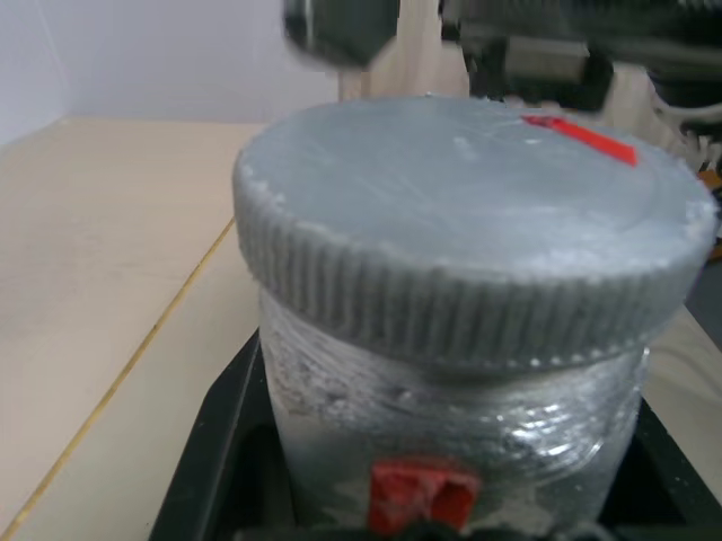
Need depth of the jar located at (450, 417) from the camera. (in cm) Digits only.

5.9

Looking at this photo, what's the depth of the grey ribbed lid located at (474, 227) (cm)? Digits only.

5.4

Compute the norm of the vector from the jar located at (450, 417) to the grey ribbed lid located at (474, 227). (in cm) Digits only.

2.5

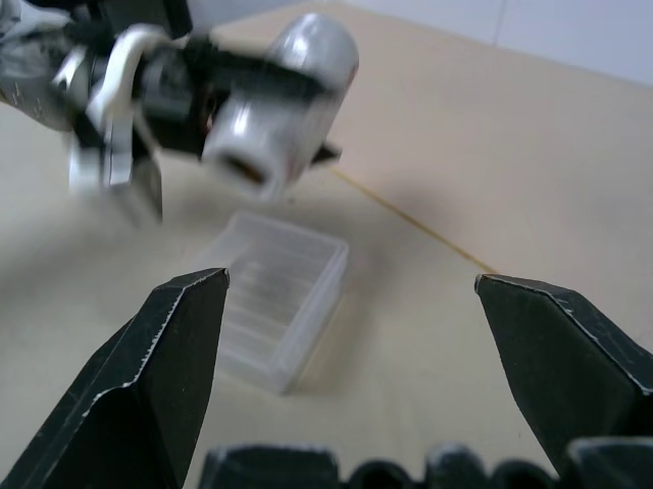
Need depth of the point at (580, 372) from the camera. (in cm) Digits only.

6.6

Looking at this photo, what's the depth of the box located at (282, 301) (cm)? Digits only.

28.8

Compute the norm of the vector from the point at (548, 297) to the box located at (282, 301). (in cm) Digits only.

22.7

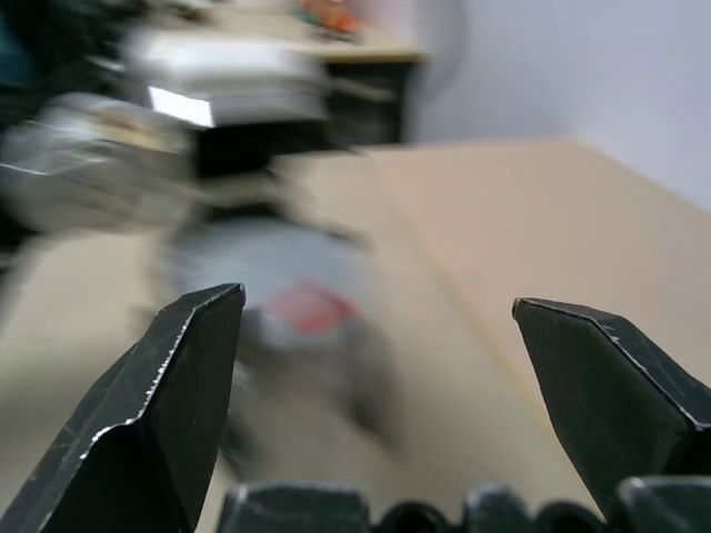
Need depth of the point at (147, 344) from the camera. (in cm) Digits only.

6.7

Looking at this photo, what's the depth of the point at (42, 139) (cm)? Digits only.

19.6

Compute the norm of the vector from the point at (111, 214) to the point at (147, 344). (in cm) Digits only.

17.8

